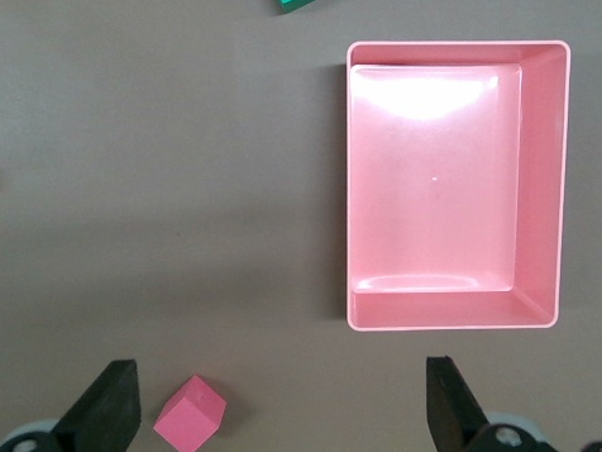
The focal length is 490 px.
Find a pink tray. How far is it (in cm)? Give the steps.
Pixel: (457, 122)
Opposite edges: (348, 185), (562, 185)
Span in pixels = 562 - 348 = 214 px
Physical span: about 25.3 cm
Depth = focal length * physical span / span in pixels = 490 * 25.3 / 214 = 57.9 cm
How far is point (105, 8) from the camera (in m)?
0.614
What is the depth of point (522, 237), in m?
0.633
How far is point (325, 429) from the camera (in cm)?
68.4
